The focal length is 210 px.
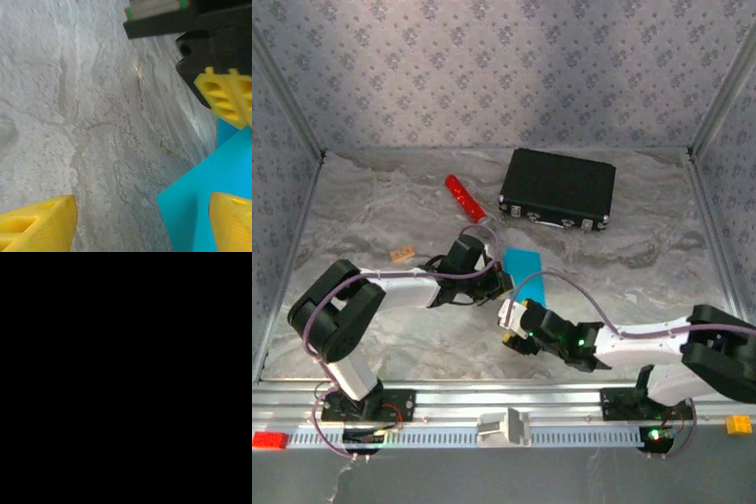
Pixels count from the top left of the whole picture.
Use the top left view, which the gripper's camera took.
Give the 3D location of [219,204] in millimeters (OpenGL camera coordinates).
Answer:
(38, -32, -80)

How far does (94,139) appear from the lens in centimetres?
13.9

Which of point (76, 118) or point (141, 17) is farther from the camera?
point (76, 118)

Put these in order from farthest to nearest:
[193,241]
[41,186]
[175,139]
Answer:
[175,139] → [41,186] → [193,241]

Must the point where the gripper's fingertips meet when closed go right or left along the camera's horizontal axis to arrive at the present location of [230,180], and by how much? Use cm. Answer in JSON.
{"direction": "right", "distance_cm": 4.6}

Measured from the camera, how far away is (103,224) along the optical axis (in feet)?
0.400

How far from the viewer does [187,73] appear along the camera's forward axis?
0.099 m

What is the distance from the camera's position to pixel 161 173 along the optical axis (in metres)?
0.140

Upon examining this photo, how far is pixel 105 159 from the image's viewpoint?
135 millimetres

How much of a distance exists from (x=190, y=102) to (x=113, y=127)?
0.068m

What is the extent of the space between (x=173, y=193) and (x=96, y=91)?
0.311ft

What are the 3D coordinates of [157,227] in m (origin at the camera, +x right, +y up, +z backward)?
(0.020, -0.064, -0.127)

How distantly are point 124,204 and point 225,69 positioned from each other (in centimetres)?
9.6

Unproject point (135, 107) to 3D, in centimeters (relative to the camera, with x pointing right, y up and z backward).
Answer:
(0.7, 1.3, -15.3)

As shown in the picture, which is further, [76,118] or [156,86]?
[156,86]

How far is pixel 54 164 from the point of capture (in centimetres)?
12.8

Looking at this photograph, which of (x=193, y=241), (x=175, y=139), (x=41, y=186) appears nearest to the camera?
(x=193, y=241)

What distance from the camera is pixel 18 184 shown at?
0.396ft

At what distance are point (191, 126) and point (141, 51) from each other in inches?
2.97

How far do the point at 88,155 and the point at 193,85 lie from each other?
0.253ft

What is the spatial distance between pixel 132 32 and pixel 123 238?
0.378 feet

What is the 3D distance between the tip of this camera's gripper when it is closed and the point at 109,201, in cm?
4.0

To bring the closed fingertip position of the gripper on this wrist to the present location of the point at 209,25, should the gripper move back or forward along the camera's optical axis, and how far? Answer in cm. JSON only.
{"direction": "back", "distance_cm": 2.4}

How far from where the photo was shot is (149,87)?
0.161 metres

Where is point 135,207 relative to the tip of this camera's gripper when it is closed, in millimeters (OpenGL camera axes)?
(-2, -16, -36)

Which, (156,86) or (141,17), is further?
(156,86)

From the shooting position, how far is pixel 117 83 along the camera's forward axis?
15.7 centimetres
